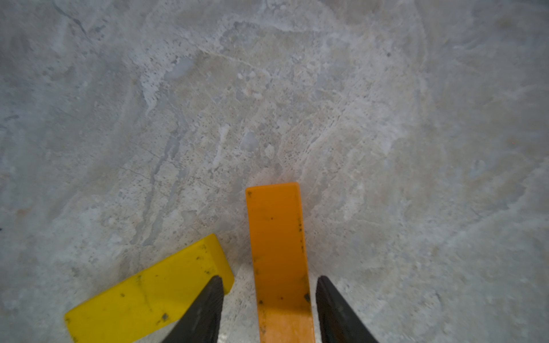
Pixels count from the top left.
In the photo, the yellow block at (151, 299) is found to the left of the gripper.
